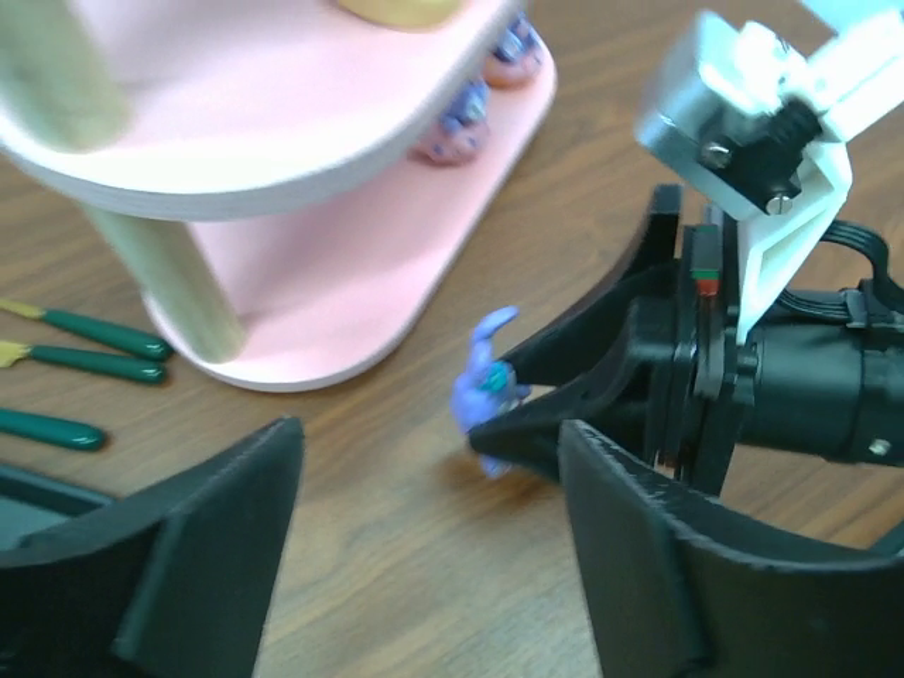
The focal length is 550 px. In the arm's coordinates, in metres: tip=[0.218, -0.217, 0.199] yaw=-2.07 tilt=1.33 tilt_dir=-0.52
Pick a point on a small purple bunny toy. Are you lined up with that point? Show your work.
Small purple bunny toy: at (488, 391)
Spot straight below the gripper: (416, 539)
Gap right in the image ≈ 0.028 m
Gap up in the image ≈ 0.046 m
Image right, in the arm's axes = (cos(yaw), sin(yaw)) = (cos(-2.07), sin(-2.07)) = (-0.479, -0.878)
Image up, in the arm's axes = (-sin(yaw), cos(yaw)) = (0.878, -0.479)
Move = gap right * image right + gap up * image up = 0.028 * (-0.479, -0.878) + 0.046 * (0.878, -0.479) = (0.027, -0.047) m
New position = tip + move = (0.218, -0.217) + (0.027, -0.047) = (0.245, -0.264) m
Length of the move = sqrt(0.027^2 + (-0.047)^2) = 0.054 m
Lined up (within 0.02 m)? 0.054 >= 0.02, so no
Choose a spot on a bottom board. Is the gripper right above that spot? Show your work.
Bottom board: at (328, 283)
Spot straight below the gripper: (416, 539)
Gap right in the image ≈ -0.060 m
Gap up in the image ≈ 0.147 m
Image right, in the arm's axes = (cos(yaw), sin(yaw)) = (cos(-2.07), sin(-2.07)) = (-0.479, -0.878)
Image up, in the arm's axes = (-sin(yaw), cos(yaw)) = (0.878, -0.479)
Move = gap right * image right + gap up * image up = -0.060 * (-0.479, -0.878) + 0.147 * (0.878, -0.479) = (0.158, -0.018) m
New position = tip + move = (0.218, -0.217) + (0.158, -0.018) = (0.376, -0.235) m
Length of the move = sqrt(0.158^2 + (-0.018)^2) = 0.159 m
Lined up (within 0.02 m)? 0.159 >= 0.02, so no
